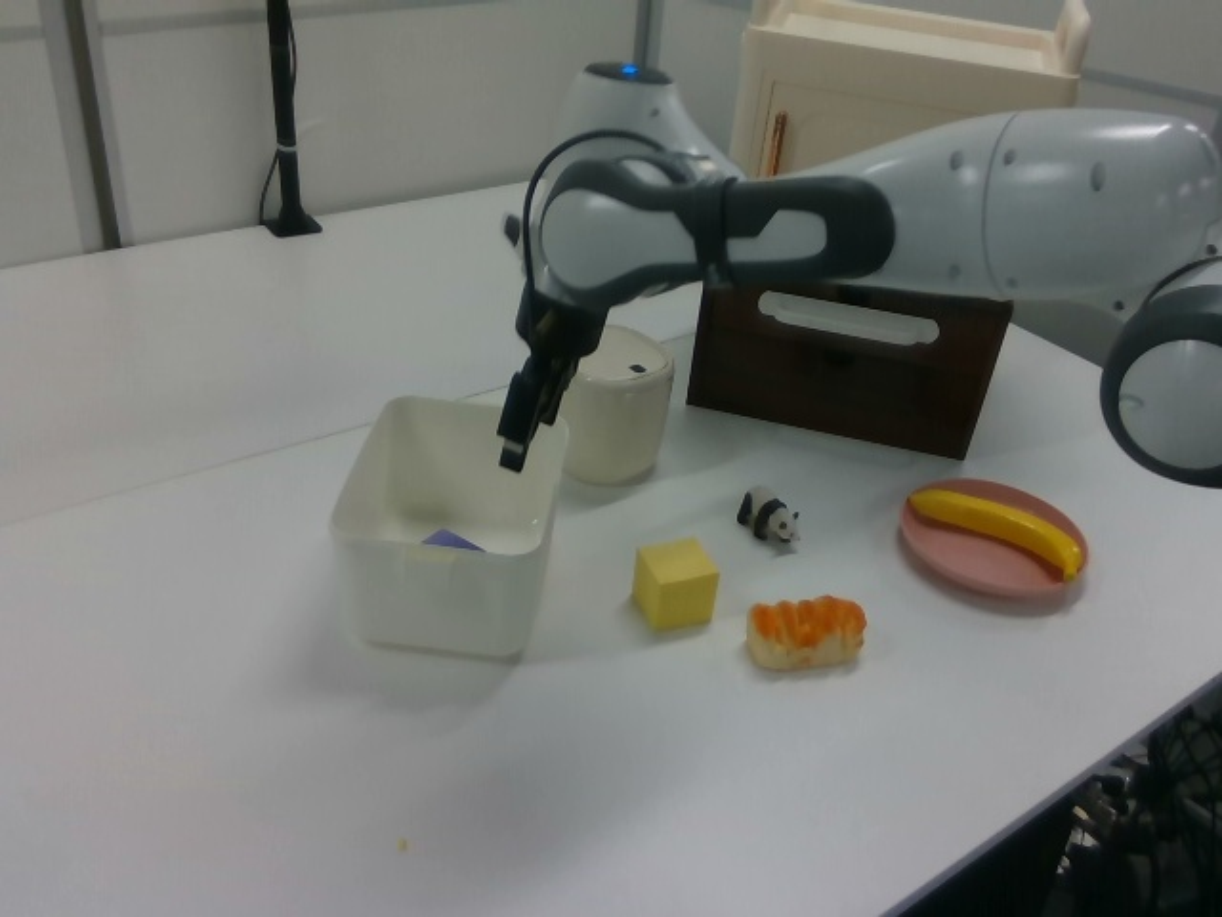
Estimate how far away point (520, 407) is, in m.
0.964
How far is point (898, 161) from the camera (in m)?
0.688
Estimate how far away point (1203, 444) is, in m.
0.576
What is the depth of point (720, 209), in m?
0.725
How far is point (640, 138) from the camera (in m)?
0.858
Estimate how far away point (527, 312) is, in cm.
96.6
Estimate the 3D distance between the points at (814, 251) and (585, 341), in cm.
30.5
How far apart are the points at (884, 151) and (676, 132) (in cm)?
19.6
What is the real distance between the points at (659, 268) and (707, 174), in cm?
11.2
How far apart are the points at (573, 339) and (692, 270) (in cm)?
23.0
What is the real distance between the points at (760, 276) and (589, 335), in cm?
26.6
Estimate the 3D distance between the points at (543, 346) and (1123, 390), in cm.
49.1
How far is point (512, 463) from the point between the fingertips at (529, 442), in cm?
5.7
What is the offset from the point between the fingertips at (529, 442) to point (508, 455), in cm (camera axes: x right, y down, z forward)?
-1.4, 1.2, -5.5
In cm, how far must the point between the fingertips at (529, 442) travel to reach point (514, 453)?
6.0
